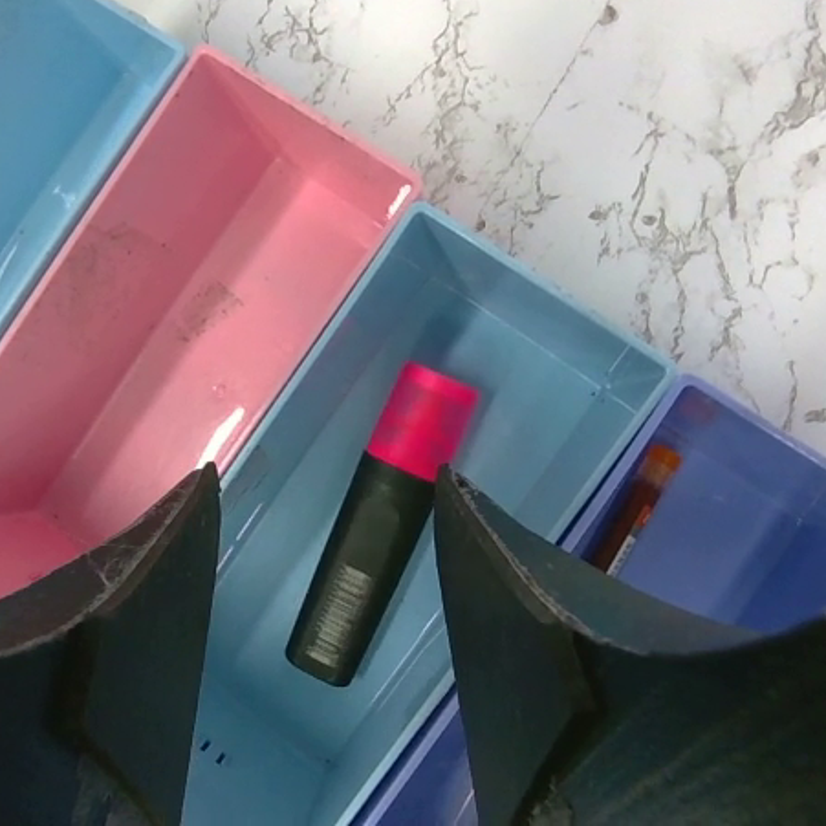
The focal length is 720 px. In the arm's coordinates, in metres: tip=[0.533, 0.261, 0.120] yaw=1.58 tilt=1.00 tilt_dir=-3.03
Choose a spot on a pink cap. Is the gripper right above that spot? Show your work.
Pink cap: at (425, 414)
Where the gripper would land: (369, 484)
Offset right in the picture ≈ 0.018 m
Offset up in the picture ≈ 0.021 m
Picture right, in the arm's axes = (cos(yaw), sin(yaw)) = (cos(1.58), sin(1.58)) = (-0.009, 1.000)
Picture up, in the arm's axes = (-sin(yaw), cos(yaw)) = (-1.000, -0.009)
Move = offset right * picture right + offset up * picture up = 0.018 * (-0.009, 1.000) + 0.021 * (-1.000, -0.009) = (-0.021, 0.018) m
Target = tip + move = (0.533, 0.261) + (-0.021, 0.018) = (0.512, 0.279) m
Length of the move = sqrt((-0.021)^2 + 0.018^2) = 0.028 m
Lined up (within 0.02 m)? 0.028 >= 0.02, so no
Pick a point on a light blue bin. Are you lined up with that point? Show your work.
Light blue bin: at (39, 83)
Where the gripper would land: (369, 484)
Offset right in the picture ≈ -0.109 m
Offset up in the picture ≈ 0.137 m
Picture right, in the arm's axes = (cos(yaw), sin(yaw)) = (cos(1.58), sin(1.58)) = (-0.009, 1.000)
Picture up, in the arm's axes = (-sin(yaw), cos(yaw)) = (-1.000, -0.009)
Move = offset right * picture right + offset up * picture up = -0.109 * (-0.009, 1.000) + 0.137 * (-1.000, -0.009) = (-0.136, -0.110) m
Target = tip + move = (0.533, 0.261) + (-0.136, -0.110) = (0.397, 0.151) m
Length of the move = sqrt((-0.136)^2 + (-0.110)^2) = 0.175 m
Lined up (within 0.02 m)? 0.175 >= 0.02, so no
